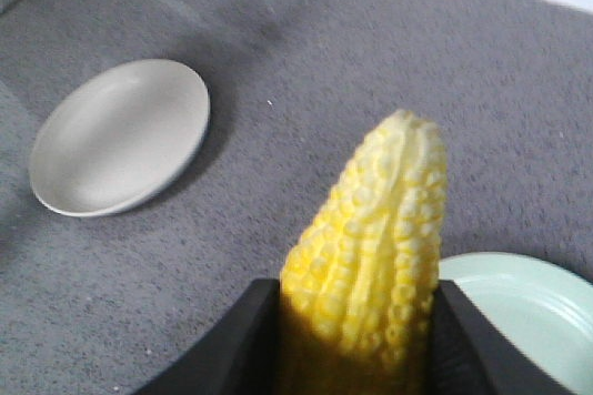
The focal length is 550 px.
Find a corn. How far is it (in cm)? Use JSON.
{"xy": [359, 274], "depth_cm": 10.1}
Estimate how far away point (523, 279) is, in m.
0.376
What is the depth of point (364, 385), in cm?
9.8
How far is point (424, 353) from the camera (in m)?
0.104
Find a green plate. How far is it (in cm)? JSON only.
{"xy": [569, 327], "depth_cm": 35.1}
